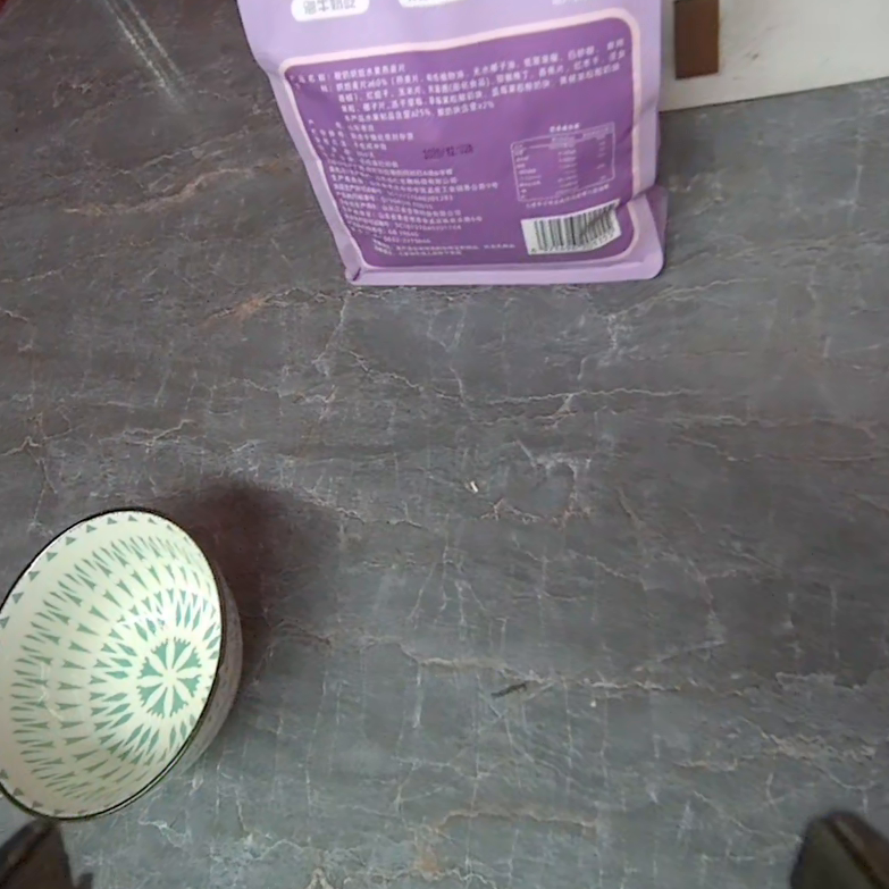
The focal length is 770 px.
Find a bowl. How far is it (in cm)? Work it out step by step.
Position in the image: (111, 661)
Edges: (29, 563), (170, 771)
Apparent size = √((170 − 29)² + (771 − 563)²) = 251 px
Physical size ≈ 10.6 cm
Depth = focal length × physical size / apparent size = 770 × 10.6 / 251 = 32.5 cm
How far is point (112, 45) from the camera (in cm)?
59.8
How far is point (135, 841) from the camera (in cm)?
33.8
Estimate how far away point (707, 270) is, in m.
0.367
